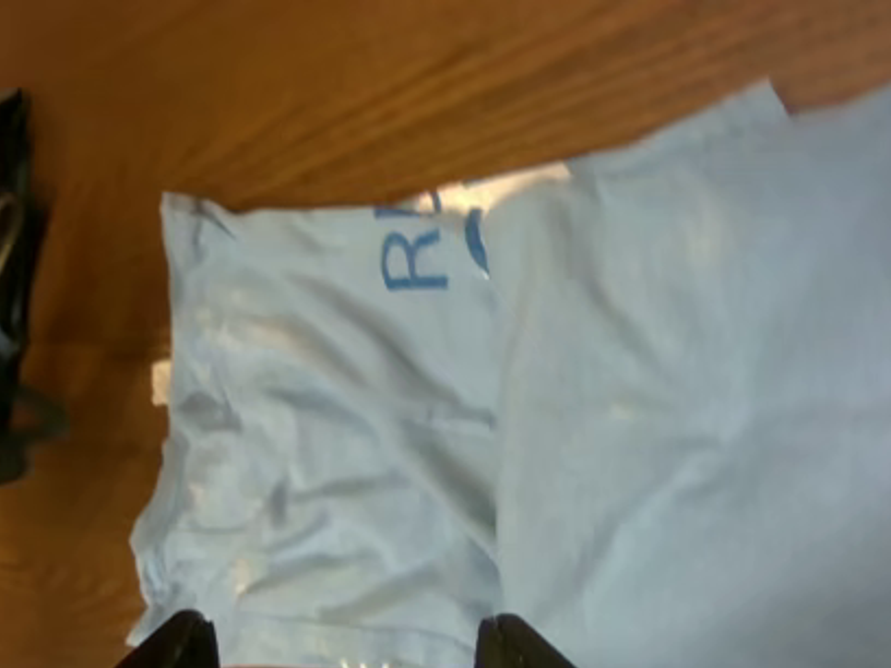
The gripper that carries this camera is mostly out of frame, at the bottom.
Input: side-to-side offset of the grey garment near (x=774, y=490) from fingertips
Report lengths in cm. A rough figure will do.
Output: right by 14
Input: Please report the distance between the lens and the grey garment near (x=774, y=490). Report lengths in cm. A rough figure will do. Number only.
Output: 23
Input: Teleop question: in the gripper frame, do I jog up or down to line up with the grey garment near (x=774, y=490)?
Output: down
